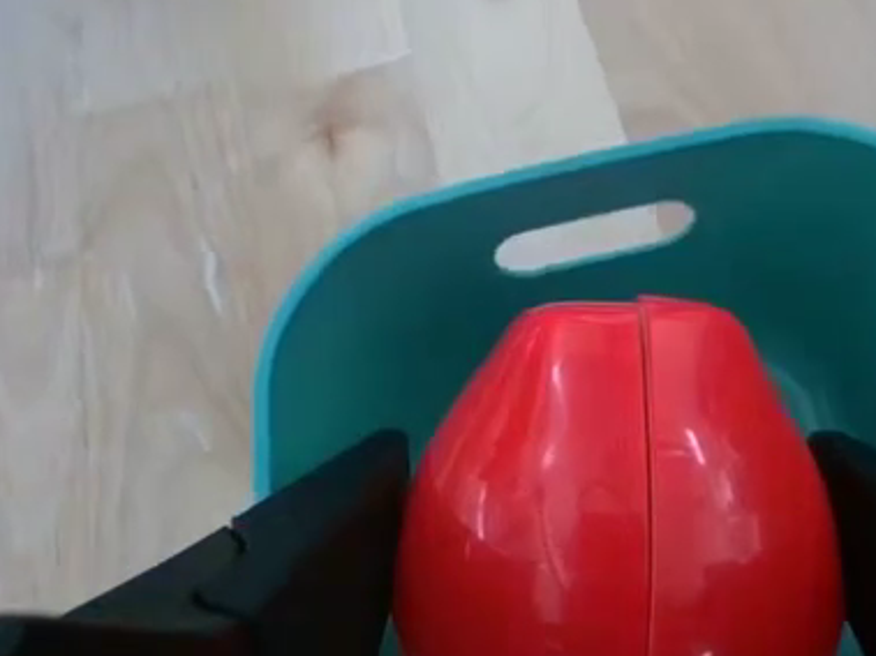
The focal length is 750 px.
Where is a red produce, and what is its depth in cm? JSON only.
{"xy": [613, 523], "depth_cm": 8.1}
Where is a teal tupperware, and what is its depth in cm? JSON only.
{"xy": [394, 299], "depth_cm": 12.0}
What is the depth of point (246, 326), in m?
0.17
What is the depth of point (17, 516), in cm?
16.3
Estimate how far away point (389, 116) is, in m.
0.19
